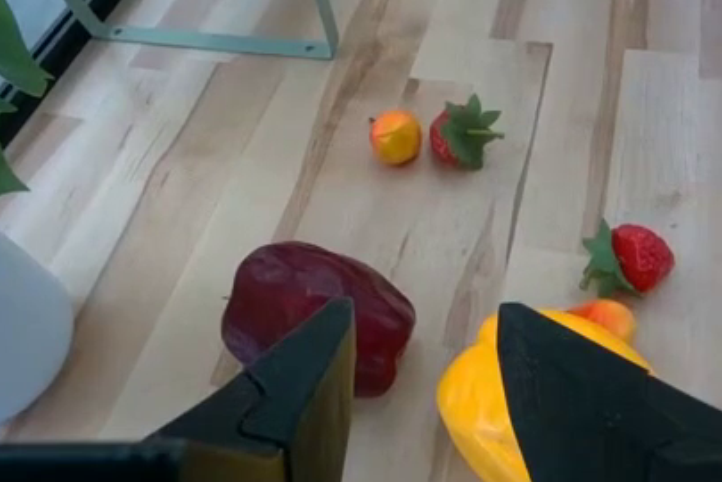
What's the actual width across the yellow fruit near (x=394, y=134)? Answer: roughly 0.028 m
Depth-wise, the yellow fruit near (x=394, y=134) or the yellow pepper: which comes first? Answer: the yellow pepper
